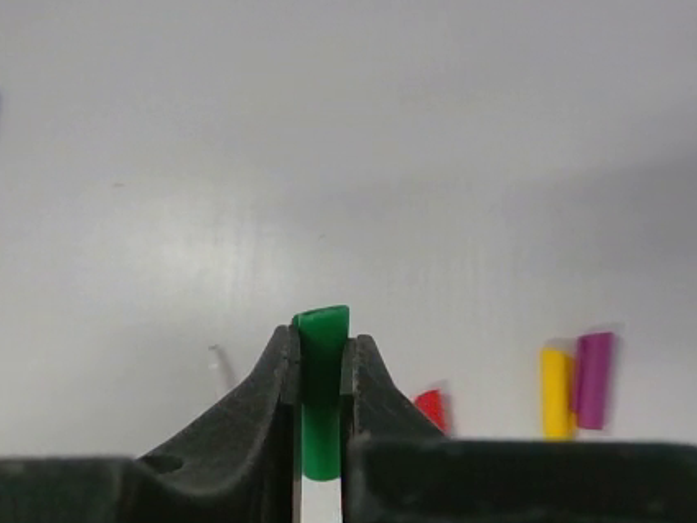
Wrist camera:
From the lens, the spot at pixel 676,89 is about 29.2 centimetres away.
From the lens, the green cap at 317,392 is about 13.3 centimetres away.
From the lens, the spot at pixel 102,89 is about 39.9 centimetres away.
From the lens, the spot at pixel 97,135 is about 39.2 centimetres away.
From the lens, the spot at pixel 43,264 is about 38.2 centimetres away.
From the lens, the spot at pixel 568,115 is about 30.5 centimetres away.
